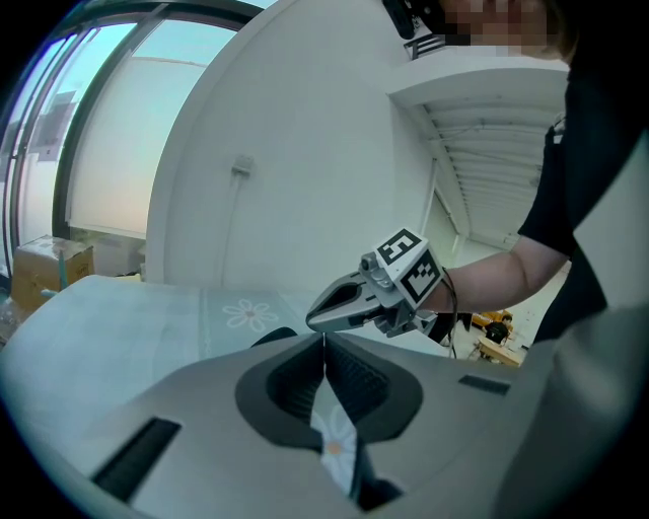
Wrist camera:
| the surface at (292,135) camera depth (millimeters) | 662 |
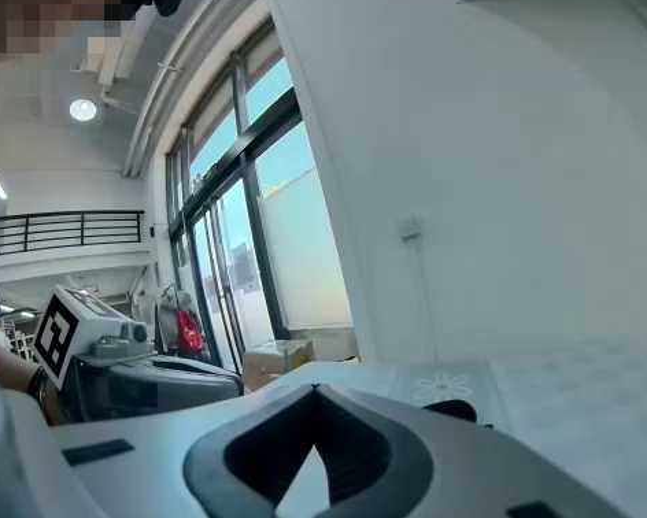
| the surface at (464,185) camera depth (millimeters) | 732 |
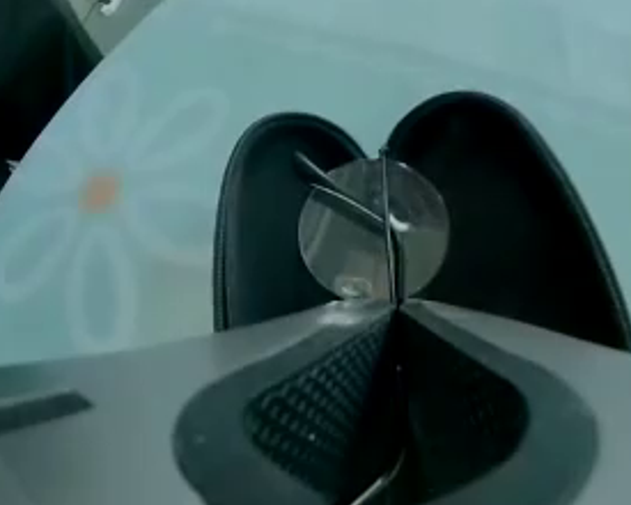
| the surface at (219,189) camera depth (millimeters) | 170 |
